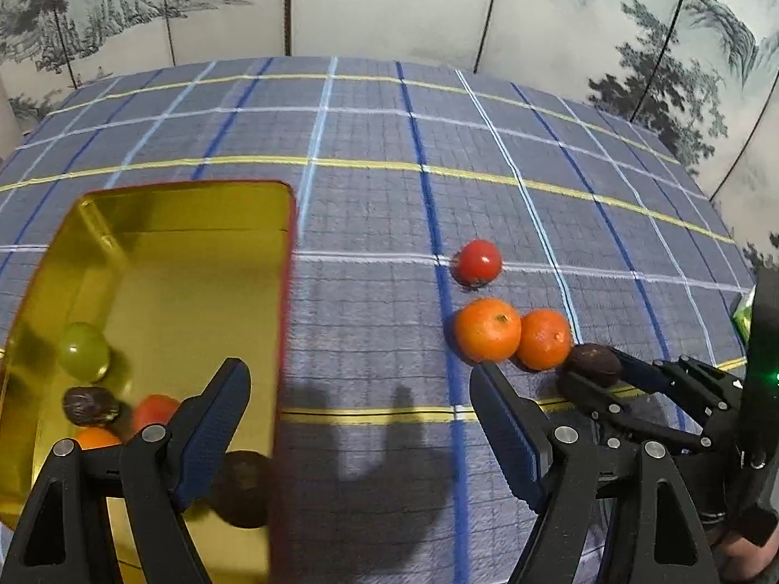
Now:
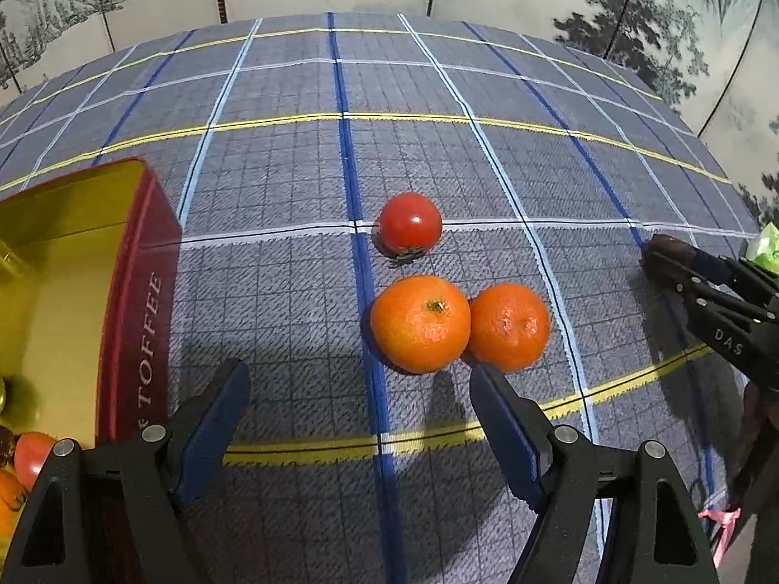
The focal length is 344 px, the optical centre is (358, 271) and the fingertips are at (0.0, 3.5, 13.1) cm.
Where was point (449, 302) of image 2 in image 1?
[510, 316]
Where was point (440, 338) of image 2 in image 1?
[504, 340]
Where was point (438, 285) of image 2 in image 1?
[504, 305]
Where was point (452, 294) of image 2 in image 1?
[512, 311]
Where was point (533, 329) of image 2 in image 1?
[561, 340]
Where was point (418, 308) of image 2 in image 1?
[491, 318]
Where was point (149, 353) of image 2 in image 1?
[287, 339]
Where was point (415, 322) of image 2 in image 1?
[489, 327]
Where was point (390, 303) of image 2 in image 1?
[473, 314]
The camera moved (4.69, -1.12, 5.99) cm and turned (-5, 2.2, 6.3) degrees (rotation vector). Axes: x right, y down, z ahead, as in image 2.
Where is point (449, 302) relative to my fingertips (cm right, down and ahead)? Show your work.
Same point in image 1: (510, 316)
Lens distortion: too large to triangulate
Depth by eye ≈ 12.6 cm
Right of the camera = (x − centre x) × depth ÷ focal length = (449 − 358) × 12.6 ÷ 344 = 3.3 cm
Down from the camera = (y − centre y) × depth ÷ focal length = (302 − 271) × 12.6 ÷ 344 = 1.1 cm
From the fingertips = (right, down, depth) − fingertips = (3.3, 1.1, 12.6) − (0.0, 3.5, 13.1) = (3.3, -2.4, -0.5) cm
Between the fingers? no
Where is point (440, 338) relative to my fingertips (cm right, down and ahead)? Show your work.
Same point in image 1: (504, 340)
Lens distortion: too large to triangulate
Depth by eye ≈ 12.1 cm
Right of the camera ≈ 3.0 cm
Down from the camera ≈ 2.5 cm
From the fingertips = (right, down, depth) − fingertips = (3.0, 2.5, 12.1) − (0.0, 3.5, 13.1) = (3.0, -1.0, -1.0) cm
Between the fingers? maybe
